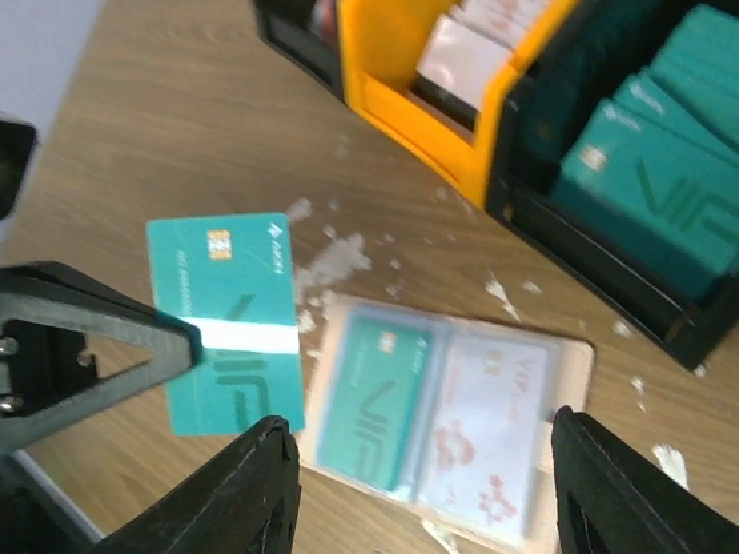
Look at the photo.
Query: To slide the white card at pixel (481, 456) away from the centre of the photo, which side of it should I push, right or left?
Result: left
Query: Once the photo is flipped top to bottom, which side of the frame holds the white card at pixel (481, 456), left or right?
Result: right
